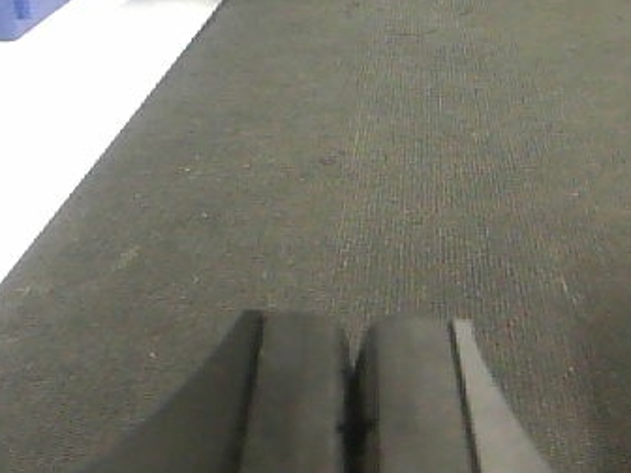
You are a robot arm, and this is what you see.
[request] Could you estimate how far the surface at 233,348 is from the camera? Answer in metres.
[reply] ~0.103 metres
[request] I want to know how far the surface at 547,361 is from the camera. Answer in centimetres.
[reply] ~34.5 centimetres
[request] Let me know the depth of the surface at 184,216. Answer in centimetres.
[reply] ~45.9 centimetres
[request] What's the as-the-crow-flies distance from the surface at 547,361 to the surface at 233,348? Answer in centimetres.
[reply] ~26.1 centimetres
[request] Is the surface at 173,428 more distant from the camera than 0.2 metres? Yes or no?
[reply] no
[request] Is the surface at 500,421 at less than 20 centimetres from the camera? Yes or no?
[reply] yes
